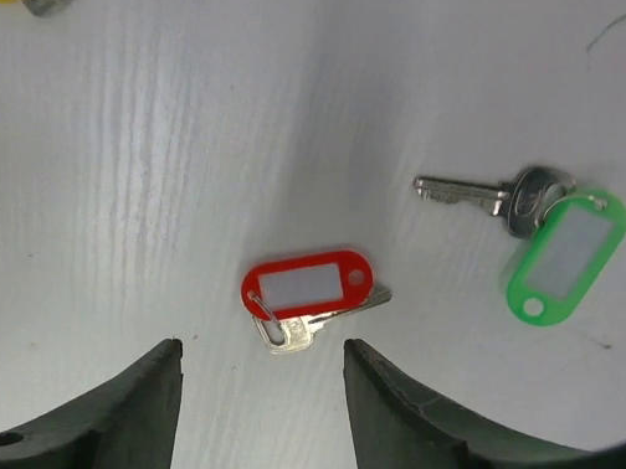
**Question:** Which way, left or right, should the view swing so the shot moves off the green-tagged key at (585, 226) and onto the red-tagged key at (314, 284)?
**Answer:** left

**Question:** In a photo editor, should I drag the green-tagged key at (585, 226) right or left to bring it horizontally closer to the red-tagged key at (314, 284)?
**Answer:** left

